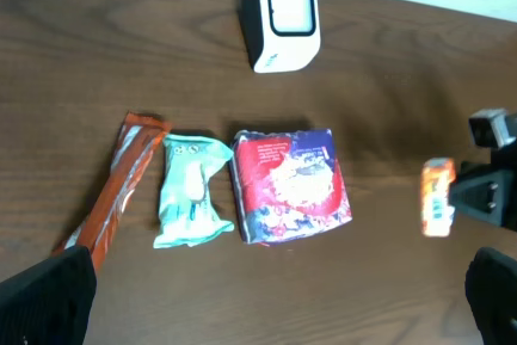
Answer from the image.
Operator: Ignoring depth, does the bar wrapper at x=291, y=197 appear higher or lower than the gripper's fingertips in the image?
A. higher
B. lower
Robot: A
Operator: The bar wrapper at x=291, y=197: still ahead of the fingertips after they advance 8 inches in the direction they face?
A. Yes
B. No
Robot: A
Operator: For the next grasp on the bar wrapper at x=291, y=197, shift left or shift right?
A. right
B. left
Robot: A
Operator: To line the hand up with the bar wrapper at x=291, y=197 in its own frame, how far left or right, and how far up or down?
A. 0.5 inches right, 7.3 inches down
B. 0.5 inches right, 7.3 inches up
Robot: A
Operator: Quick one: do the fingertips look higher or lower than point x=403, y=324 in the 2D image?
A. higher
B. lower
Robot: A
